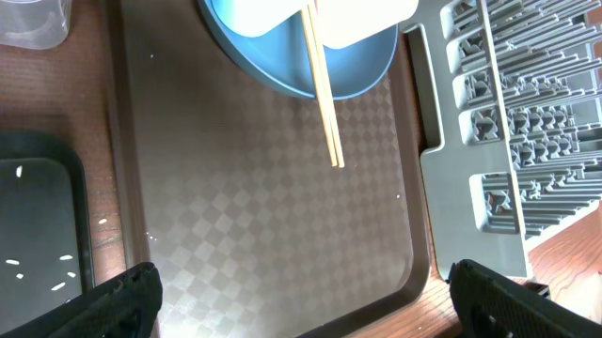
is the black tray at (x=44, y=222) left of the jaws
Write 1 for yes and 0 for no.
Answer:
1
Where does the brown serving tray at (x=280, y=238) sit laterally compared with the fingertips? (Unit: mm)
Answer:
20 mm to the left
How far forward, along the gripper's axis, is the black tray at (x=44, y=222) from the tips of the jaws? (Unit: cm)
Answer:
8.2 cm
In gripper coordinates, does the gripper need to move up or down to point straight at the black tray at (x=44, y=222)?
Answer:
down
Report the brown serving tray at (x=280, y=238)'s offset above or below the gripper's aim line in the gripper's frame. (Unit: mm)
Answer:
101 mm down
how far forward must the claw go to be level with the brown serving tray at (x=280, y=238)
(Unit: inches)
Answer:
5.7 in
